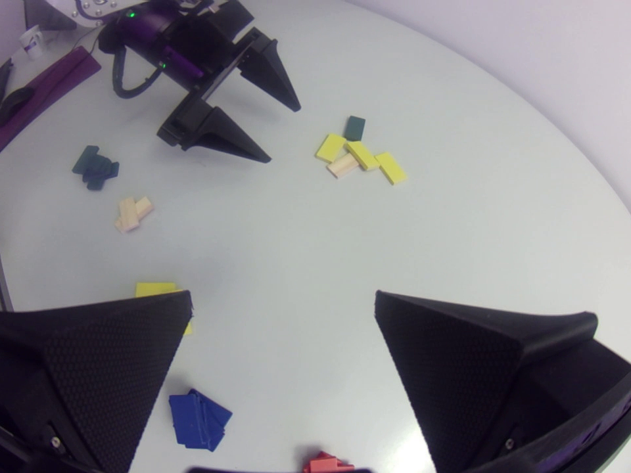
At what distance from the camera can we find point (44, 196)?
0.29 meters

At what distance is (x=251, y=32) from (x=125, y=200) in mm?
229

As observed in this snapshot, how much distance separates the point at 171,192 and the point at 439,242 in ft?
0.97

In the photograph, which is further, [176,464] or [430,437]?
[176,464]

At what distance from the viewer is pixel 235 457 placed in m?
0.20

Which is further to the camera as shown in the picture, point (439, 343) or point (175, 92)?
point (175, 92)

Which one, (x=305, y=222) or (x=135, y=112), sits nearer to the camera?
(x=305, y=222)

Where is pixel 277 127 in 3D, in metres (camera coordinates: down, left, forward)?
(-0.135, 0.046, 0.354)

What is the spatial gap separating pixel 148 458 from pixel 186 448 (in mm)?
56

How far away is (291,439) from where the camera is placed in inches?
8.38

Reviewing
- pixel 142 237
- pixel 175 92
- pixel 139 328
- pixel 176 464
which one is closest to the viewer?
pixel 139 328

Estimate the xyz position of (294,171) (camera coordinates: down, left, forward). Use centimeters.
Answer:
(-7.1, 2.2, 32.7)

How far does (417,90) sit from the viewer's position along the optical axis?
415mm

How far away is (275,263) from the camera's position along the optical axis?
0.919ft

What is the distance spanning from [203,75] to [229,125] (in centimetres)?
5.4

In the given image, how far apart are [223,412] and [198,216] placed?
194 mm

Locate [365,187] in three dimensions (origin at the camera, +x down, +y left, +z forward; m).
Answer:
(-0.053, -0.055, 0.325)

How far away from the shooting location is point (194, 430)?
0.592 feet

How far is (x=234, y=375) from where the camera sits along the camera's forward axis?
233 millimetres

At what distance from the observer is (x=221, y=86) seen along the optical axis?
1.273 ft

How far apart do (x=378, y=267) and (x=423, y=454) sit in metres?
0.19

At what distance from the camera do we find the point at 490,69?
0.48m

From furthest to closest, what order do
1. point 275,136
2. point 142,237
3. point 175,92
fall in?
point 175,92 > point 275,136 > point 142,237
